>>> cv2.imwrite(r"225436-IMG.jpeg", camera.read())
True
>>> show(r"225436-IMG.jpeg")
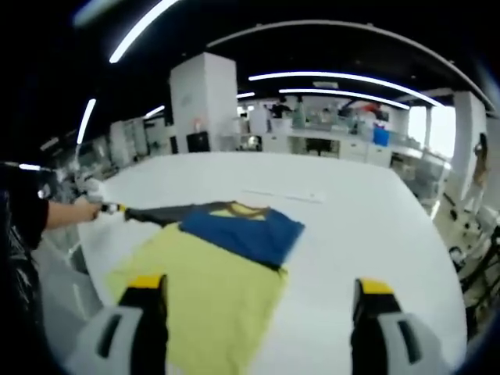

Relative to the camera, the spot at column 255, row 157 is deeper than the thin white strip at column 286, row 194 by 493 millimetres.
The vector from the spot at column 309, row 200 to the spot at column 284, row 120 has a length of 2174 millimetres.
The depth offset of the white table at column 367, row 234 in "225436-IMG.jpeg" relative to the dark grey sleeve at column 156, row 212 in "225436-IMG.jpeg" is -155 millimetres.
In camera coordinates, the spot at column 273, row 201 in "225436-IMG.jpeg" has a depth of 524 millimetres.
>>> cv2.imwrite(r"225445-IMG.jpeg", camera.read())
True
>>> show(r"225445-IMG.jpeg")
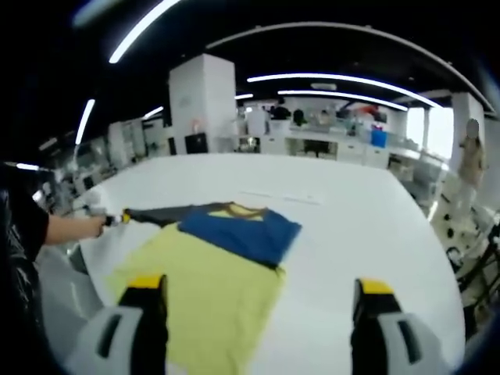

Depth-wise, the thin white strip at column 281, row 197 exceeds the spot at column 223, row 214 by 84 millimetres.
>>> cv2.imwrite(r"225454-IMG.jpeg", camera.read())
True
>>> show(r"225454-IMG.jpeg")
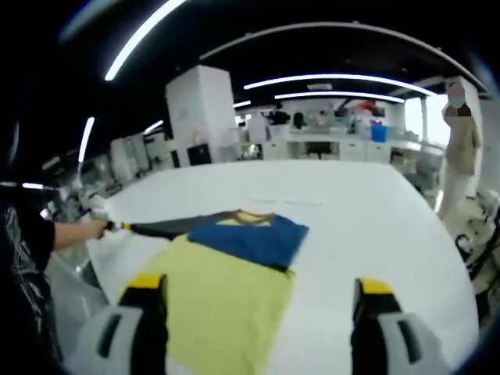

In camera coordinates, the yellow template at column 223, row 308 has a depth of 239 millimetres.
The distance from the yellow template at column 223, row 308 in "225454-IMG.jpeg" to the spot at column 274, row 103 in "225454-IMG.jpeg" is 6445 millimetres.
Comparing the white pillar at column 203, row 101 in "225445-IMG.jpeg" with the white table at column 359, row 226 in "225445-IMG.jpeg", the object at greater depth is the white pillar.
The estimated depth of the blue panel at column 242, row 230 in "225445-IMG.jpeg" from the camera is 401 millimetres.
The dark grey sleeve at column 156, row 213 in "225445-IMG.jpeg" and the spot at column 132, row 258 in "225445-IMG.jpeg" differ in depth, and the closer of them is the spot at column 132, row 258 in "225445-IMG.jpeg".
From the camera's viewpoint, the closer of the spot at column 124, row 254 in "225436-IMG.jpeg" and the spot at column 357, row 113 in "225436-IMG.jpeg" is the spot at column 124, row 254 in "225436-IMG.jpeg".
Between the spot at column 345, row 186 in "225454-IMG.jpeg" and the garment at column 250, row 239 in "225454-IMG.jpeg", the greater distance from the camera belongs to the spot at column 345, row 186 in "225454-IMG.jpeg".
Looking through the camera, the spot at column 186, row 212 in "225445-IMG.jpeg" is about 495 millimetres away.
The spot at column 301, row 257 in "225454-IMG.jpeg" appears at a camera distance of 327 millimetres.
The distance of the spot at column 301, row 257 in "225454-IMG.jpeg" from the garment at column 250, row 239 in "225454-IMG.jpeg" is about 136 millimetres.
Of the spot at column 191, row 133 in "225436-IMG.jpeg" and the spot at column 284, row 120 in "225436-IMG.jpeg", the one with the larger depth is the spot at column 191, row 133 in "225436-IMG.jpeg".
